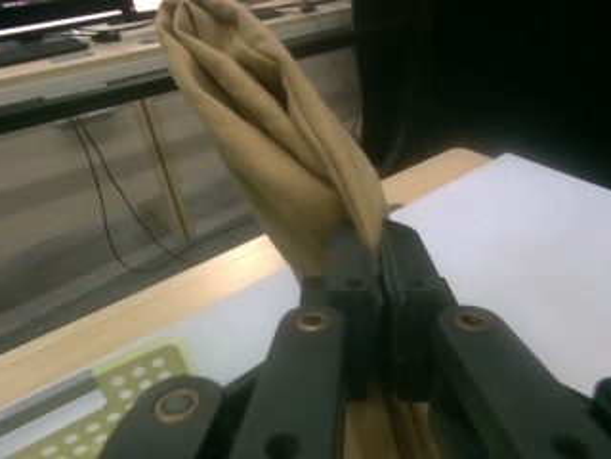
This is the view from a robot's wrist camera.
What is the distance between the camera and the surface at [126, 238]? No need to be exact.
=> 162 cm
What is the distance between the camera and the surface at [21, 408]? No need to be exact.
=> 29 cm
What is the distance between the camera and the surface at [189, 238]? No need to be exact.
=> 170 cm
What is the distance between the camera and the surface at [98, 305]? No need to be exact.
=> 141 cm
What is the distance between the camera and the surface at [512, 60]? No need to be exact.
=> 110 cm
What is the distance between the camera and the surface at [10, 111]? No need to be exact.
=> 87 cm
